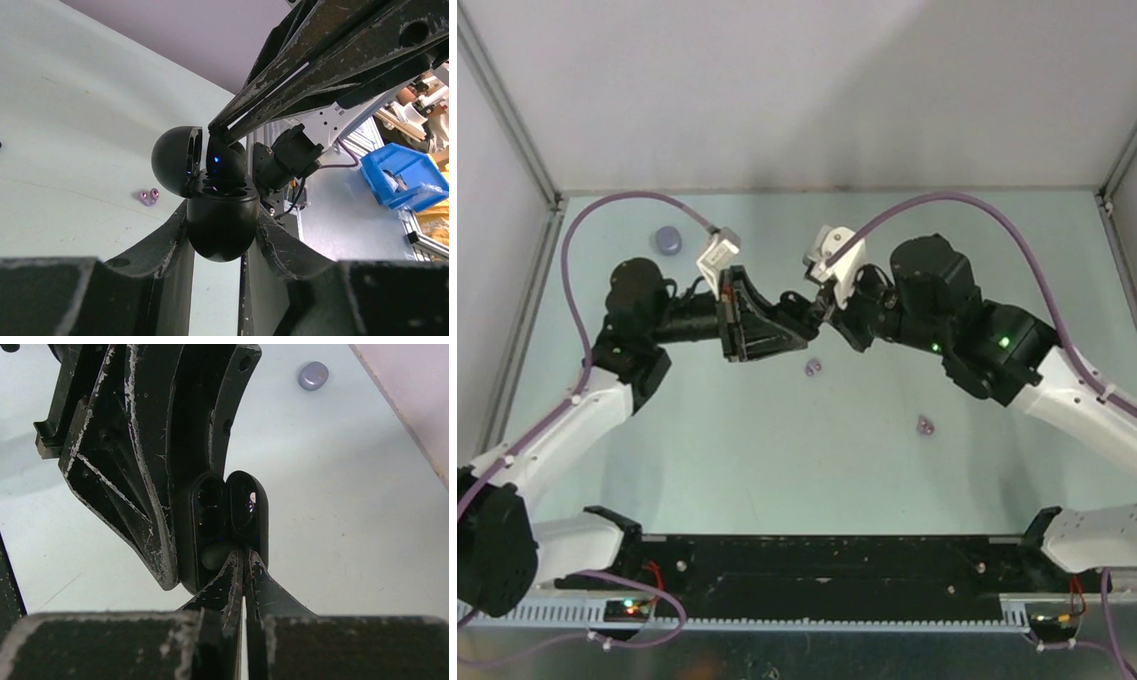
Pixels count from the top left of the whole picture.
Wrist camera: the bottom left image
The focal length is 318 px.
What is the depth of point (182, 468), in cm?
15.6
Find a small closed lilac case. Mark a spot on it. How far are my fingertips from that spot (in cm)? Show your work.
Where the fingertips would meet: pixel (244, 558), depth ≈ 14.9 cm
Small closed lilac case: pixel (314, 376), depth ≈ 58.6 cm
Ahead = object depth - fingertip depth = 58.6 - 14.9 = 43.7 cm
Right of the fingertips ≈ 12.8 cm
Down from the fingertips ≈ -28.8 cm
Distance = sqrt(ahead^2 + right^2 + down^2) = sqrt(43.7^2 + 12.8^2 + (-28.8)^2) = 53.9 cm
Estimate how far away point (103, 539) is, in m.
0.440
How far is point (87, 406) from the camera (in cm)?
13.5
